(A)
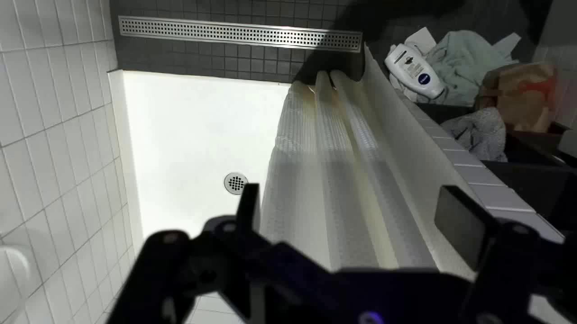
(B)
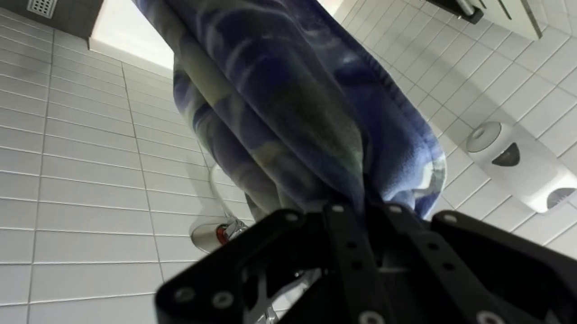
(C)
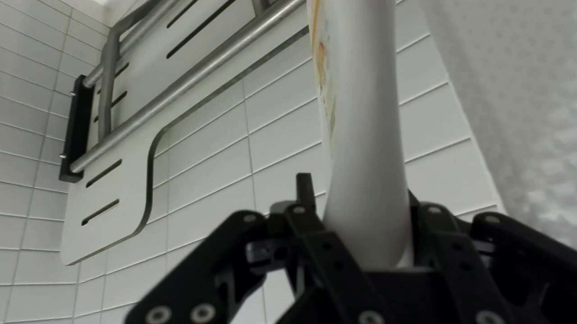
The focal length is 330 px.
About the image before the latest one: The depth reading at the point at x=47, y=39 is 1.13 m.
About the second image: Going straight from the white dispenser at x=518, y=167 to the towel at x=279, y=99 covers 0.96 m.
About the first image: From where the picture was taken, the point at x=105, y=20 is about 1.20 m away.
